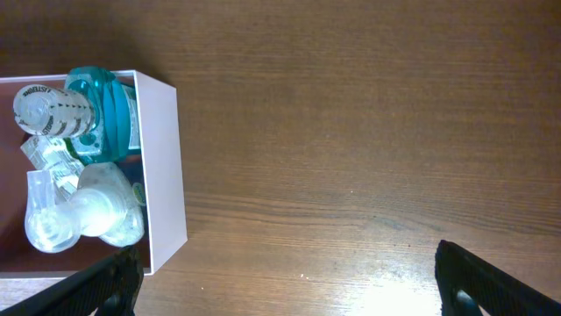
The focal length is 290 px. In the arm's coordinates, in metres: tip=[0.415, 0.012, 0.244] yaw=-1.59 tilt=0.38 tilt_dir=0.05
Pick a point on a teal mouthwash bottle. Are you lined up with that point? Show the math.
Teal mouthwash bottle: at (86, 113)
Spot straight below the gripper: (284, 176)
Offset right in the image: about -0.139 m
Offset up in the image: about 0.059 m
Image right, in the arm's axes = (cos(yaw), sin(yaw)) = (cos(-1.59), sin(-1.59)) = (-0.019, -1.000)
Image up, in the arm's axes = (-sin(yaw), cos(yaw)) = (1.000, -0.019)
Move = offset right * image right + offset up * image up = -0.139 * (-0.019, -1.000) + 0.059 * (1.000, -0.019) = (0.062, 0.138) m
Target = tip + move = (0.415, 0.012) + (0.062, 0.138) = (0.477, 0.150) m
Distance to move = sqrt(0.062^2 + 0.138^2) = 0.151 m
Lined up (within 0.02 m)? 0.151 >= 0.02, so no
